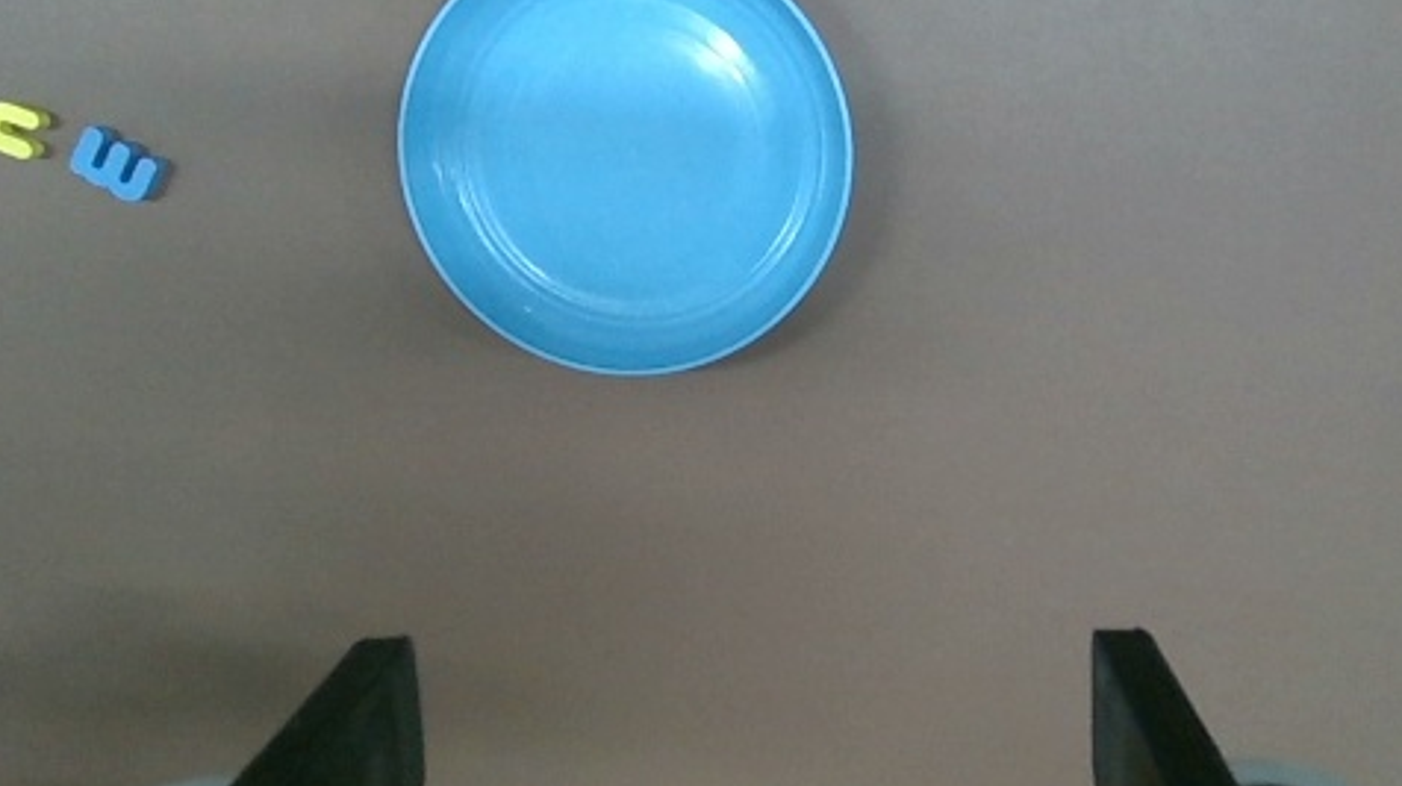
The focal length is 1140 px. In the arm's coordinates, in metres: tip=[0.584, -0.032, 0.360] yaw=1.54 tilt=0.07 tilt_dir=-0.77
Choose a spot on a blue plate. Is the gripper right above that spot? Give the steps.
Blue plate: at (622, 151)
Going straight down, the gripper lands at: (838, 240)
Error right in the picture: about -0.098 m
Error up in the picture: about 0.038 m
Picture right, in the arm's axes = (cos(yaw), sin(yaw)) = (cos(1.54), sin(1.54)) = (0.031, 1.000)
Picture up, in the arm's axes = (-sin(yaw), cos(yaw)) = (-1.000, 0.031)
Move = error right * picture right + error up * picture up = -0.098 * (0.031, 1.000) + 0.038 * (-1.000, 0.031) = (-0.041, -0.097) m
Target = tip + move = (0.584, -0.032) + (-0.041, -0.097) = (0.543, -0.129) m
Length of the move = sqrt((-0.041)^2 + (-0.097)^2) = 0.105 m
Lined up (within 0.02 m)? 0.105 >= 0.02, so no
